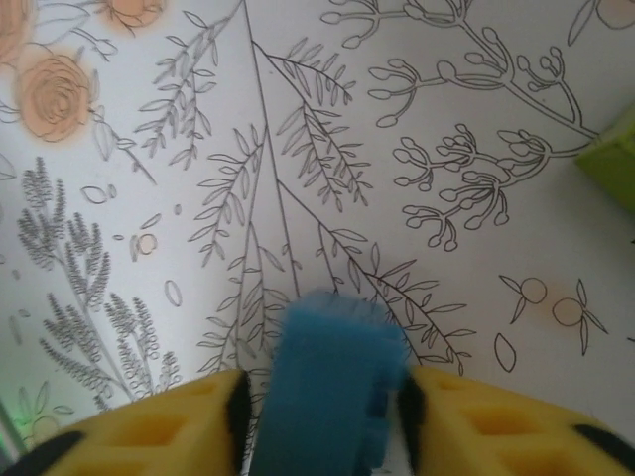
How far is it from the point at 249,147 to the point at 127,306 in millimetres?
60

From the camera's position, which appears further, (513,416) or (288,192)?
(288,192)

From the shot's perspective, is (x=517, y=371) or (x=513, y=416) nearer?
(x=513, y=416)

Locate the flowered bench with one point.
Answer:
(198, 149)

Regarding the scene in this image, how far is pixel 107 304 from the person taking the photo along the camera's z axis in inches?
4.56

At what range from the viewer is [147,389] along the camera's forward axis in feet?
0.369

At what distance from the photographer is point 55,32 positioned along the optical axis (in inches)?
4.79

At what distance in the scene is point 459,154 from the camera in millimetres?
97

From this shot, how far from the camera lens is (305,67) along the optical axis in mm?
106

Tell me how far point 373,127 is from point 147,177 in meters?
0.067

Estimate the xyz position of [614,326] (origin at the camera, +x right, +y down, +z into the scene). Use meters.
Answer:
(0.069, 0.021, 0.089)

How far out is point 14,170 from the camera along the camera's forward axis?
123mm

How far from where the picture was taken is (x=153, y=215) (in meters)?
0.113

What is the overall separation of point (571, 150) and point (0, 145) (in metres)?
0.168

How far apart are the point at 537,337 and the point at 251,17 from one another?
114 mm

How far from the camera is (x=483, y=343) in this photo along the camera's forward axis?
0.312 ft

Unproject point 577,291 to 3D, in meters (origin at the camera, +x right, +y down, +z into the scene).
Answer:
(0.061, 0.013, 0.091)
